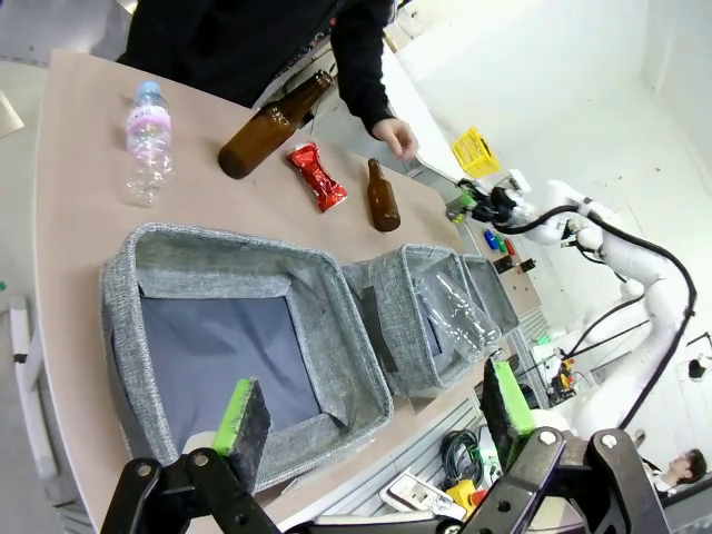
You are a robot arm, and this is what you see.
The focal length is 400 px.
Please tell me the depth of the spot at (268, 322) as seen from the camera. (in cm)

46.4

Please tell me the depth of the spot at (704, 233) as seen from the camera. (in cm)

246.5

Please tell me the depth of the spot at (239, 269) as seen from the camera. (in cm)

44.4

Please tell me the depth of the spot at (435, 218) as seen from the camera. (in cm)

117.4

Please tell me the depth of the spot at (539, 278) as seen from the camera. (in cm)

335.6

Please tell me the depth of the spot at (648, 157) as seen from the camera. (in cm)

275.2

